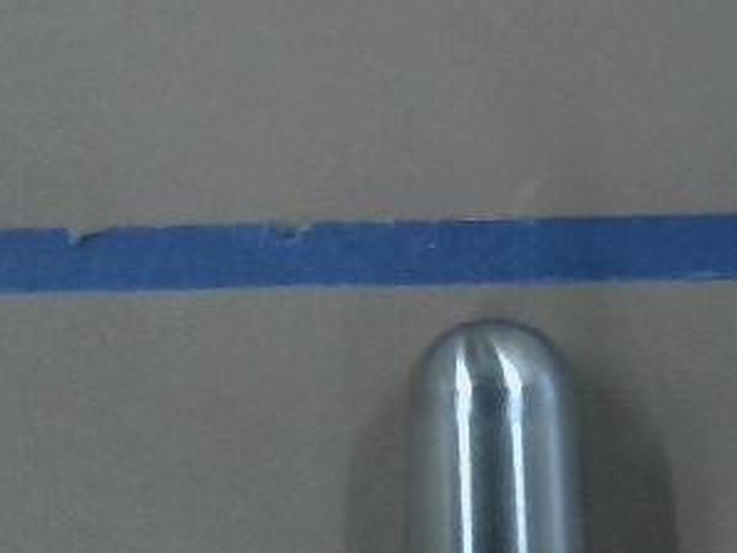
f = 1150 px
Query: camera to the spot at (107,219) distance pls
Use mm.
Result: 182 mm
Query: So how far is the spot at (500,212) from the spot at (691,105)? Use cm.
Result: 3.3 cm
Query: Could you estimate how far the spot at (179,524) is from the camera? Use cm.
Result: 18.0 cm
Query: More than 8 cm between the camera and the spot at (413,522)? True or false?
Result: True
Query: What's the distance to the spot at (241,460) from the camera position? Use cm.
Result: 17.9 cm
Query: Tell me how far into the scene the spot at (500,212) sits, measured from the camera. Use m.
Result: 0.174 m
